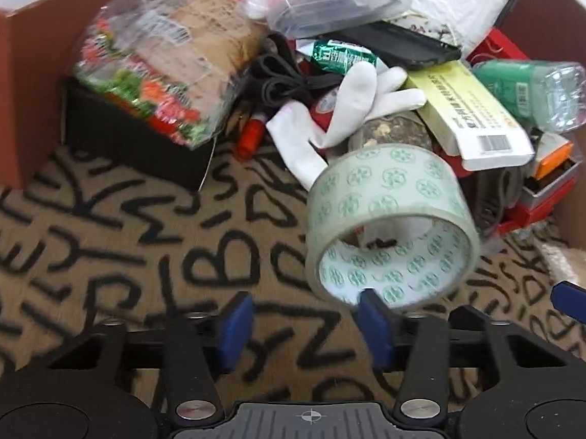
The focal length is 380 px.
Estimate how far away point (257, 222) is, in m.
0.231
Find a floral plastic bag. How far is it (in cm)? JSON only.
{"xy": [169, 57], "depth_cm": 20.2}
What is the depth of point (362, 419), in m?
0.058
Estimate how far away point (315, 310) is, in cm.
20.4
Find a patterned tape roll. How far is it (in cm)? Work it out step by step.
Location: (379, 182)
Endpoints: (308, 222), (475, 228)
Span in the image = √((475 − 308)² + (228 − 222)²) = 167 px
Real span ≈ 8.1 cm
Depth = focal length × real span ÷ span in the image = 380 × 8.1 ÷ 167 = 18.4 cm
